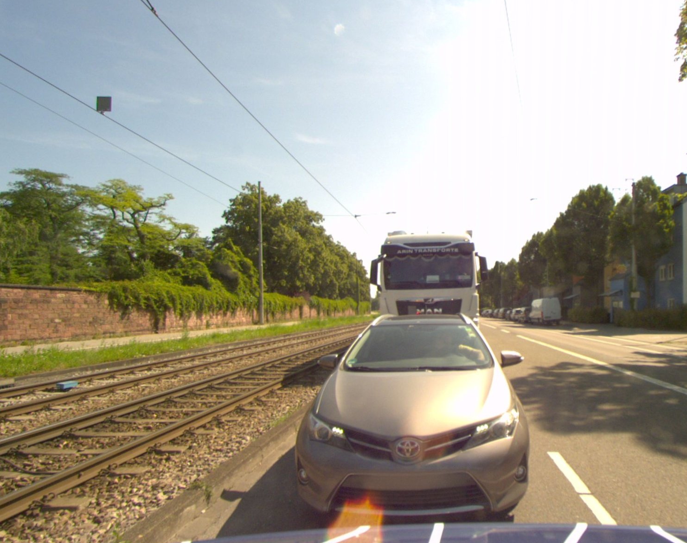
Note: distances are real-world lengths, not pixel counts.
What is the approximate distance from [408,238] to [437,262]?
1137 millimetres

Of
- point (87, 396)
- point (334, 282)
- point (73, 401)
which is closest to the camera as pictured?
point (73, 401)

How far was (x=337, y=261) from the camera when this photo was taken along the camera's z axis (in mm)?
76871

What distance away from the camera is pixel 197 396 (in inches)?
348

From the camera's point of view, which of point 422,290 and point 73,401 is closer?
point 73,401

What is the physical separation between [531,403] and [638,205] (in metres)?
28.8

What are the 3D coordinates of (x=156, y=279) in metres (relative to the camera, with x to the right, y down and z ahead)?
(-9.73, 0.58, 26.12)

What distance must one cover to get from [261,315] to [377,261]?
27.3 m

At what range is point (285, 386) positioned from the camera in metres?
9.05

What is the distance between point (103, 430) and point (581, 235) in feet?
128

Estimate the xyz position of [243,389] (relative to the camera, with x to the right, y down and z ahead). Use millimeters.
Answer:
(-2039, 2566, 9648)

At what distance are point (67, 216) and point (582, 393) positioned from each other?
74825 mm

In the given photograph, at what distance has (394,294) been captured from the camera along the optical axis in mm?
10093

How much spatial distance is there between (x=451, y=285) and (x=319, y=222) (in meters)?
56.9

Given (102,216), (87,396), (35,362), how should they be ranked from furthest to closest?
(102,216) > (35,362) > (87,396)

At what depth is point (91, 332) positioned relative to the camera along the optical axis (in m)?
20.2

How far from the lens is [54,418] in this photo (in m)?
7.66

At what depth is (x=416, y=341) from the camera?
13.9 ft

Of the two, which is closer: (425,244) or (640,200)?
(425,244)

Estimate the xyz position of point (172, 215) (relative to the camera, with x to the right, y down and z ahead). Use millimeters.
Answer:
(-15217, -5017, 45169)

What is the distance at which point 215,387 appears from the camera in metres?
9.53

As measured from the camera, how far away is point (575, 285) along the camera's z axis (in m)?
43.3

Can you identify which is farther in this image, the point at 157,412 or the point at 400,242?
the point at 400,242
